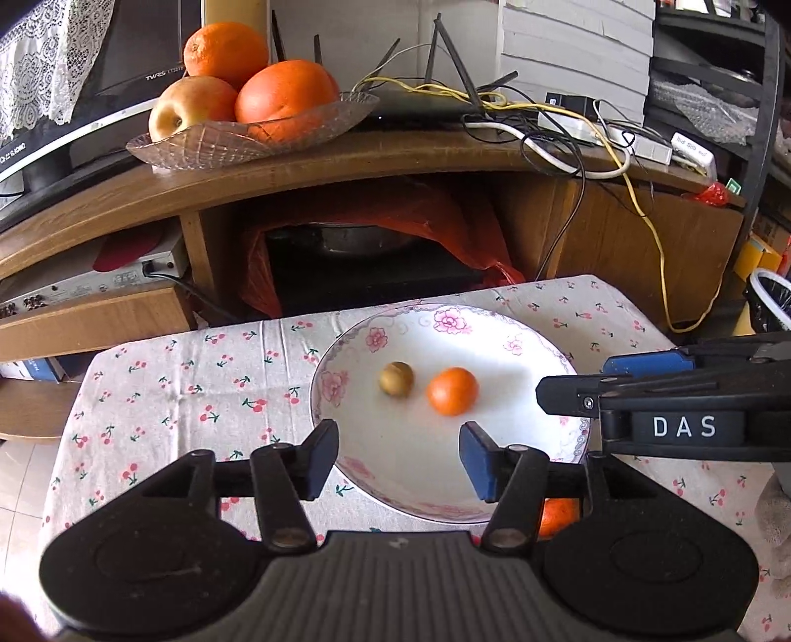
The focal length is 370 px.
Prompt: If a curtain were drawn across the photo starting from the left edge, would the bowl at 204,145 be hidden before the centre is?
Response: Yes

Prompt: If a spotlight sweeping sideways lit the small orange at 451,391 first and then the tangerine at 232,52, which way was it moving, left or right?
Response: Left

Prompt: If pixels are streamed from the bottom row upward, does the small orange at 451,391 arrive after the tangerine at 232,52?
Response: No

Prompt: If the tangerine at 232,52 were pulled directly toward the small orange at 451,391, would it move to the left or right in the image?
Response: Right

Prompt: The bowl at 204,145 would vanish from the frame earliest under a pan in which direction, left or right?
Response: Right

